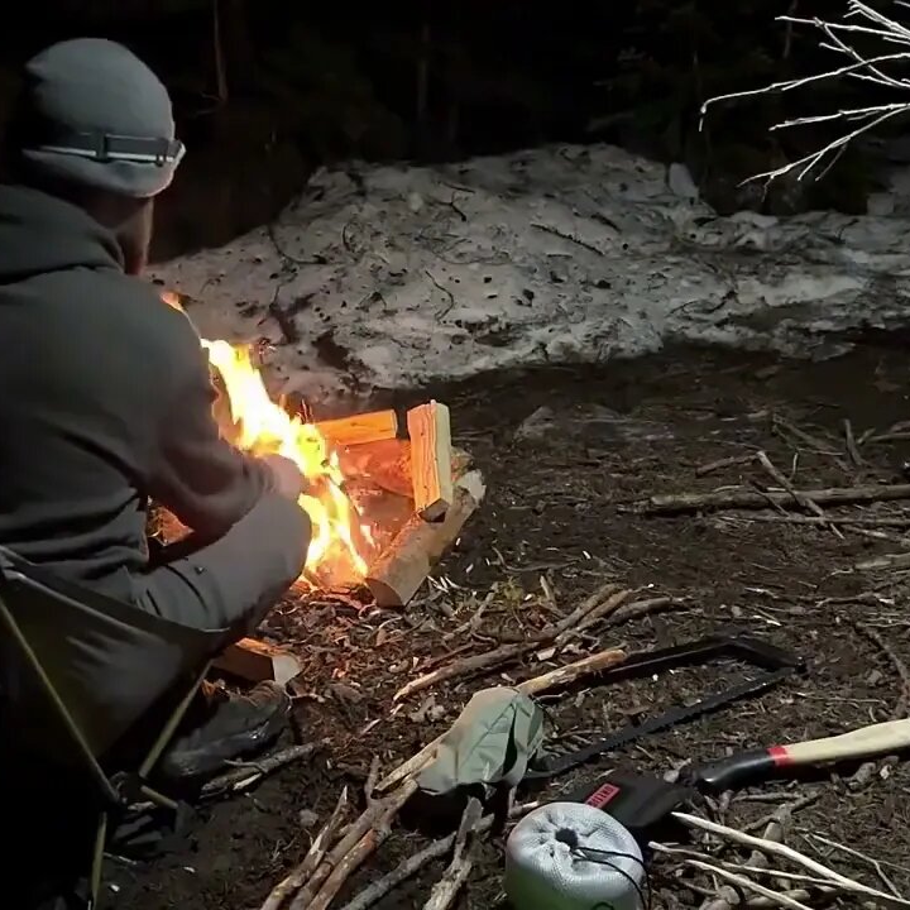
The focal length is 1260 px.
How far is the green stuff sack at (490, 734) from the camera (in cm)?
347.7
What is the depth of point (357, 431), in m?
5.250
